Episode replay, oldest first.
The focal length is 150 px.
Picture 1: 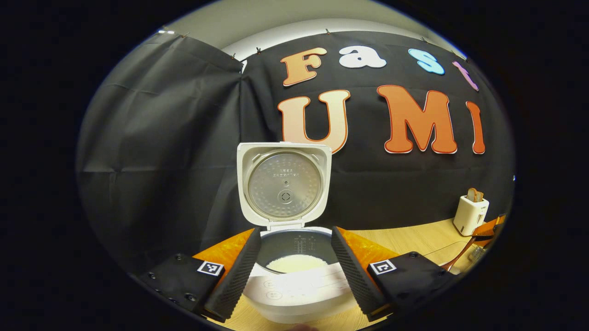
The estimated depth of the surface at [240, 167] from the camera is 32 centimetres.
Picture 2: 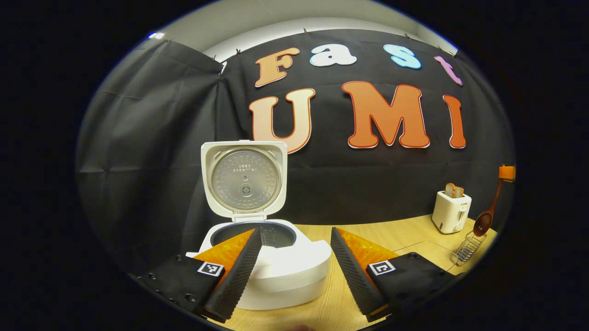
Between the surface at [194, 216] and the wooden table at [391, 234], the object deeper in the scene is the surface at [194, 216].
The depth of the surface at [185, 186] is 59 centimetres.
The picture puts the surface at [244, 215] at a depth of 41 centimetres.
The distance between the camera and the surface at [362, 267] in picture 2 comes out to 7 centimetres.
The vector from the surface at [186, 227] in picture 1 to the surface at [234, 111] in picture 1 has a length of 76 centimetres.
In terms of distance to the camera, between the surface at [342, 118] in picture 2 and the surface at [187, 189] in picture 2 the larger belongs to the surface at [187, 189] in picture 2.
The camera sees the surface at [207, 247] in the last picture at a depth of 22 centimetres.
